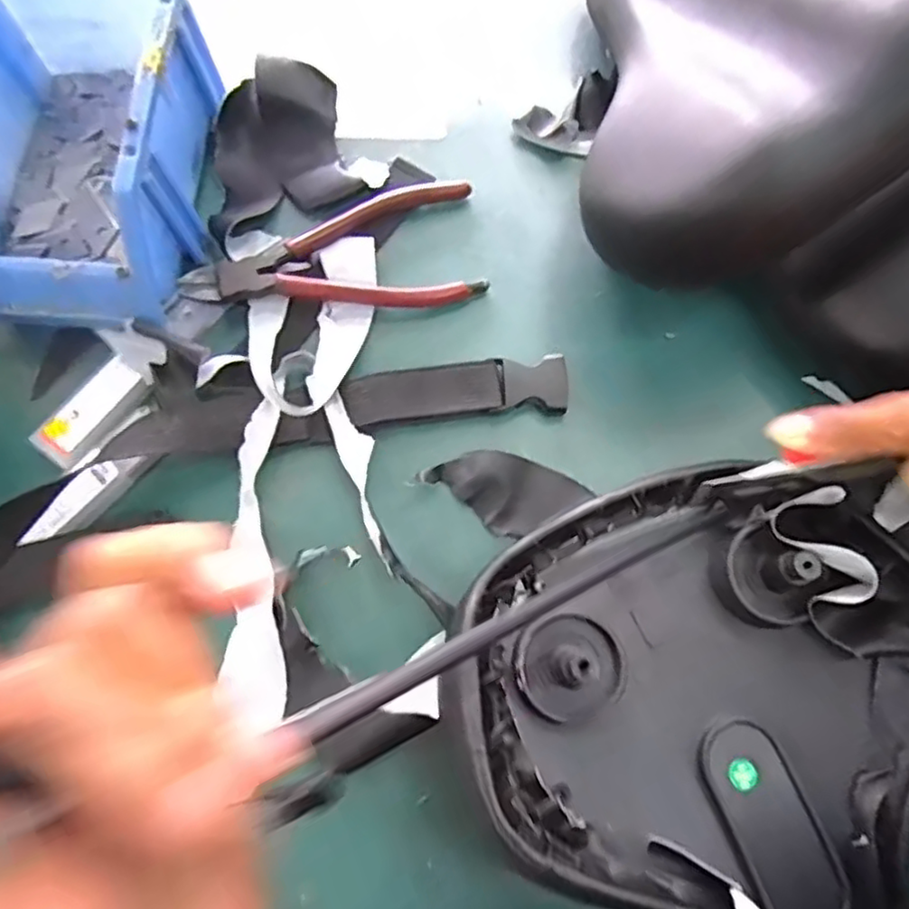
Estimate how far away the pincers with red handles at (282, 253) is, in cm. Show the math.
Edges: (179, 288), (488, 284)
Physical size ~ 16.3 cm
Size in pixels = sqrt((488 - 179)**2 + (288 - 284)**2) = 309 px
Focal length ~ 670 px
Distance = focal length * physical size / size in pixels = 670 * 16.3 / 309 = 35.3 cm
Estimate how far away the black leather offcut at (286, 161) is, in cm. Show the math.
Edges: (308, 64), (222, 249)
Physical size ~ 11.2 cm
Size in pixels = sqrt((308 - 222)**2 + (249 - 64)**2) = 204 px
Distance = focal length * physical size / size in pixels = 670 * 11.2 / 204 = 36.8 cm
